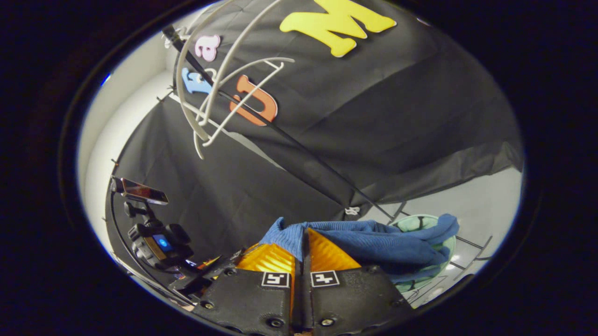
How much more remote from the camera is point (312, 92) than point (252, 278)?
a. 465 millimetres b. 103 millimetres c. 219 millimetres
a. 465 millimetres
Please compare point (331, 102) and point (336, 141) and say which is nearer to the camera.
a. point (336, 141) b. point (331, 102)
b. point (331, 102)
From where this photo was taken, how far away is point (193, 92)?
a. 331 millimetres b. 673 millimetres
b. 673 millimetres
Distance from point (193, 92) to point (331, 102)?
a. 896 millimetres b. 1660 millimetres c. 3076 millimetres d. 483 millimetres
a. 896 millimetres
Tell me the distance between the camera and point (261, 201).
a. 548 millimetres b. 1042 millimetres
b. 1042 millimetres
How distant is point (336, 141) from point (405, 101)?
a. 411 millimetres b. 292 millimetres c. 208 millimetres d. 579 millimetres
a. 411 millimetres
How much distance lies between point (252, 278) and point (312, 92), point to point?
a. 1768 millimetres b. 2940 millimetres c. 640 millimetres d. 1064 millimetres
c. 640 millimetres
